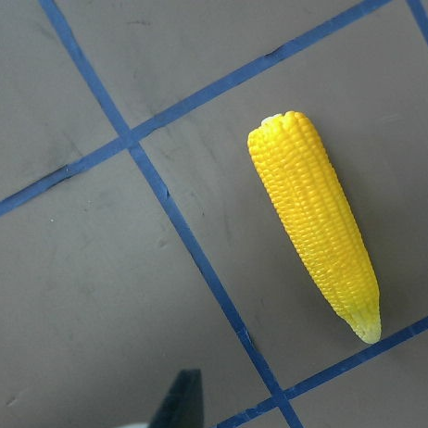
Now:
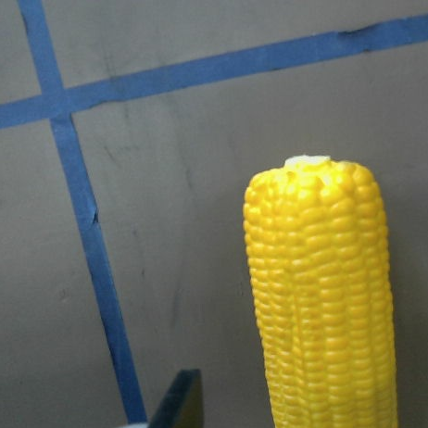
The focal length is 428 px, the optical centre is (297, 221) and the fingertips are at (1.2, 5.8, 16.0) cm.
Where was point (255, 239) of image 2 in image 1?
[260, 161]
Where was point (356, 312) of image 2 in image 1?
[317, 175]
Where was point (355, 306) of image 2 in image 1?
[315, 173]
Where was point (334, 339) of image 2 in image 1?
[312, 191]
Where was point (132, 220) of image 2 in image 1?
[188, 187]
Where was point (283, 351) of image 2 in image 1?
[291, 209]
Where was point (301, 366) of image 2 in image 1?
[302, 210]
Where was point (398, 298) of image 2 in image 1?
[342, 178]
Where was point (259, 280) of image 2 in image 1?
[268, 180]
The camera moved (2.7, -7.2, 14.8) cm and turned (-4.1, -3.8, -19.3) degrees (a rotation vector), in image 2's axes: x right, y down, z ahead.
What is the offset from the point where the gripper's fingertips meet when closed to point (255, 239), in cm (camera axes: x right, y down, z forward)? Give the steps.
Same point in image 1: (260, 161)
Lens distortion: small
Without the rotation = (260, 161) rotated by (4.1, 3.8, 19.3) degrees = (315, 126)
Disparity in y = 126 - 239 = -113 px
Pixels from centre = 126 - 221 = -95 px
Depth = (focal length * move down - pixels from centre * move ahead) / disparity = (428 * (-7.2) - (-95) * 14.8) / (-113) = (-3081.6 - (-1406)) / (-113) = -1675.6 / (-113) = 14.8 cm
Right of the camera = (x - centre x) * depth / focal length = (255 - 297) * 14.8 / 428 = -1.5 cm
Down from the camera = (y - centre y) * depth / focal length = (239 - 221) * 14.8 / 428 = 0.6 cm
Offset = (right, down, depth) - fingertips = (-1.5, 0.6, 14.8) - (1.2, 5.8, 16.0) = (-2.7, -5.2, -1.2) cm
Would closing now pinch that exact spot? no
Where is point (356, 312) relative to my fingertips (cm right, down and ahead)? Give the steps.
Same point in image 1: (317, 175)
Lens distortion: small
Without the rotation = (317, 175) rotated by (4.1, 3.8, 19.3) degrees = (365, 158)
Disparity in y = 158 - 312 = -154 px
Pixels from centre = 158 - 221 = -63 px
Depth = (focal length * move down - pixels from centre * move ahead) / disparity = (428 * (-7.2) - (-63) * 14.8) / (-154) = (-3081.6 - (-932.4)) / (-154) = -2149.2 / (-154) = 14.0 cm
Right of the camera = (x - centre x) * depth / focal length = (356 - 297) * 14.0 / 428 = 1.9 cm
Down from the camera = (y - centre y) * depth / focal length = (312 - 221) * 14.0 / 428 = 3.0 cm
Offset = (right, down, depth) - fingertips = (1.9, 3.0, 14.0) - (1.2, 5.8, 16.0) = (0.7, -2.8, -2.0) cm
Would closing now pinch that exact spot? no
